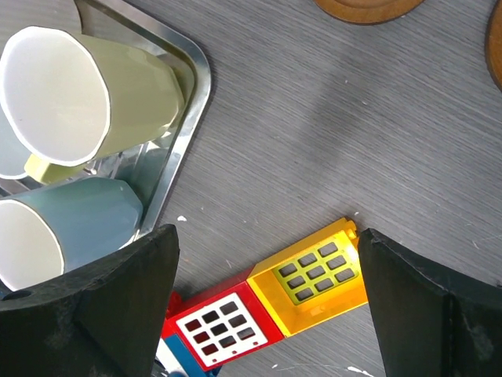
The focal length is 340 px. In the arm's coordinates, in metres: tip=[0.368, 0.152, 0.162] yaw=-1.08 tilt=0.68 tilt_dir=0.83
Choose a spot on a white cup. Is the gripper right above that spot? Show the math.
White cup: pixel (0, 153)
Where the gripper would land: (315, 174)
Offset right in the image ~ -0.253 m
Offset up in the image ~ 0.019 m
Image right, in the arm's axes = (cos(yaw), sin(yaw)) = (cos(-1.08), sin(-1.08)) = (0.471, -0.882)
Image up, in the arm's axes = (-sin(yaw), cos(yaw)) = (0.882, 0.471)
Move = offset right * image right + offset up * image up = -0.253 * (0.471, -0.882) + 0.019 * (0.882, 0.471) = (-0.102, 0.232) m
New position = tip + move = (0.368, 0.152) + (-0.102, 0.232) = (0.266, 0.384) m
Distance to move = sqrt((-0.102)**2 + 0.232**2) = 0.253 m
Lined up (within 0.02 m)? 0.253 >= 0.02, so no
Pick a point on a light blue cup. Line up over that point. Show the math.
Light blue cup: pixel (52, 227)
Where the gripper would land: (315, 174)
Offset right in the image ~ -0.172 m
Offset up in the image ~ -0.027 m
Image right, in the arm's axes = (cos(yaw), sin(yaw)) = (cos(-1.08), sin(-1.08)) = (0.471, -0.882)
Image up, in the arm's axes = (-sin(yaw), cos(yaw)) = (0.882, 0.471)
Move = offset right * image right + offset up * image up = -0.172 * (0.471, -0.882) + (-0.027) * (0.882, 0.471) = (-0.105, 0.139) m
New position = tip + move = (0.368, 0.152) + (-0.105, 0.139) = (0.263, 0.291) m
Distance to move = sqrt((-0.105)**2 + 0.139**2) = 0.174 m
Lined up to begin with (within 0.02 m)? 0.174 >= 0.02, so no
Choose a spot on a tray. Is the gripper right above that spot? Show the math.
Tray: pixel (145, 165)
Where the gripper would land: (315, 174)
Offset right in the image ~ -0.169 m
Offset up in the image ~ 0.001 m
Image right, in the arm's axes = (cos(yaw), sin(yaw)) = (cos(-1.08), sin(-1.08)) = (0.471, -0.882)
Image up, in the arm's axes = (-sin(yaw), cos(yaw)) = (0.882, 0.471)
Move = offset right * image right + offset up * image up = -0.169 * (0.471, -0.882) + 0.001 * (0.882, 0.471) = (-0.079, 0.150) m
New position = tip + move = (0.368, 0.152) + (-0.079, 0.150) = (0.289, 0.302) m
Distance to move = sqrt((-0.079)**2 + 0.150**2) = 0.170 m
Lined up (within 0.02 m)? 0.170 >= 0.02, so no
